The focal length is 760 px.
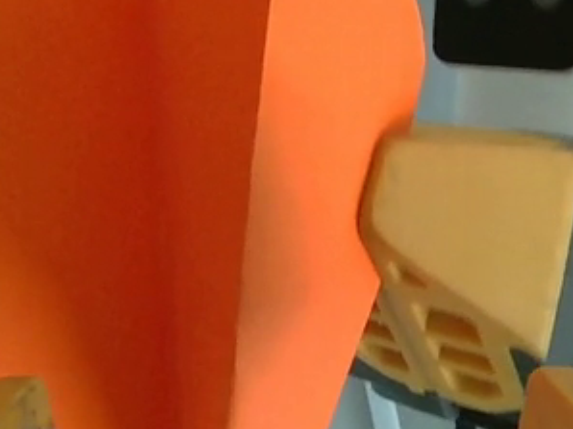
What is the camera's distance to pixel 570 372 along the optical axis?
9.1cm

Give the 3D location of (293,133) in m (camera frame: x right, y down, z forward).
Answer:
(0.001, -0.011, 0.105)

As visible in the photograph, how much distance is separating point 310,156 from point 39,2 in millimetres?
46

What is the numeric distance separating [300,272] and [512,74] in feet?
0.365

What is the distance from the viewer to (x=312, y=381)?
0.127 m

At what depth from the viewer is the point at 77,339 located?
0.115m

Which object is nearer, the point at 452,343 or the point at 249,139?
the point at 249,139

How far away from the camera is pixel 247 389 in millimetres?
116

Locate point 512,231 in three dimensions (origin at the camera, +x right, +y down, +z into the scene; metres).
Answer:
(0.035, 0.003, 0.120)

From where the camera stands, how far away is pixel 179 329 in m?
0.123

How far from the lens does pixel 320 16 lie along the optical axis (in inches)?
4.03

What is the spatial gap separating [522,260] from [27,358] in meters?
0.075

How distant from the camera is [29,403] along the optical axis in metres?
0.090

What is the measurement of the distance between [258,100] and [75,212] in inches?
1.36

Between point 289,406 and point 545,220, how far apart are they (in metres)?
0.050

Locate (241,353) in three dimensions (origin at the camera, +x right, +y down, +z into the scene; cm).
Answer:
(-0.7, 2.0, 11.2)

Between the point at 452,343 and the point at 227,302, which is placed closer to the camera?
the point at 227,302

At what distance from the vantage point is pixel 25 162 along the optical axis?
10.7 centimetres

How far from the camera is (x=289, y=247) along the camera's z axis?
0.112m
